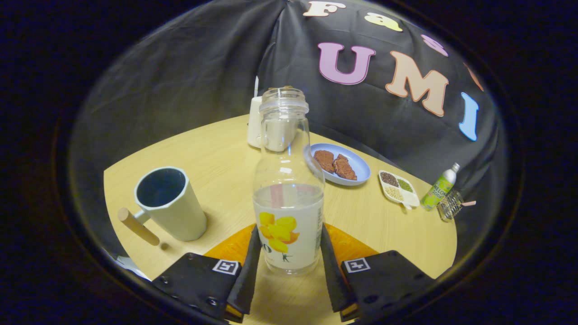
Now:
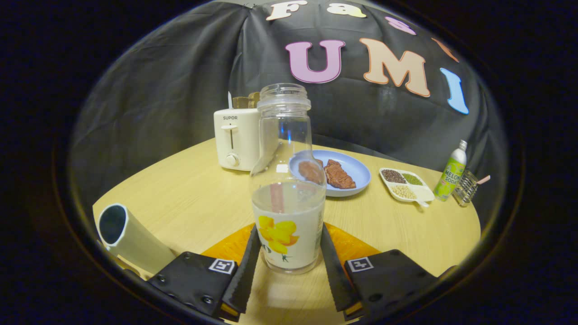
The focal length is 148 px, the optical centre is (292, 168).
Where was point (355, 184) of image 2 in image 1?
[357, 178]
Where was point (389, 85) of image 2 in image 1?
[407, 98]
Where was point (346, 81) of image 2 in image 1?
[368, 87]
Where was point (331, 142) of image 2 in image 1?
[343, 139]
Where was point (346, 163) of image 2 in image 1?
[353, 160]
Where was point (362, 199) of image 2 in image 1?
[360, 191]
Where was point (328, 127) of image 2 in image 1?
[343, 124]
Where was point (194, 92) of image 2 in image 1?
[225, 73]
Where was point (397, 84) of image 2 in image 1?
[415, 99]
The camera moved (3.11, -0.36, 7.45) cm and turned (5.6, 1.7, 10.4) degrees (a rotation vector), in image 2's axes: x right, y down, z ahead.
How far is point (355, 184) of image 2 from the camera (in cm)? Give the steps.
Same point in image 1: (357, 178)
Lens distortion: small
Without the rotation = (357, 178) rotated by (-5.6, -1.7, -10.4) degrees = (354, 181)
Disparity in y = 181 - 184 = -3 px, too small to triangulate
Estimated depth: about 29.2 cm
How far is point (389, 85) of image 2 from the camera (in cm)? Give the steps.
Same point in image 1: (407, 98)
Lens distortion: too large to triangulate
Estimated depth: about 41.8 cm
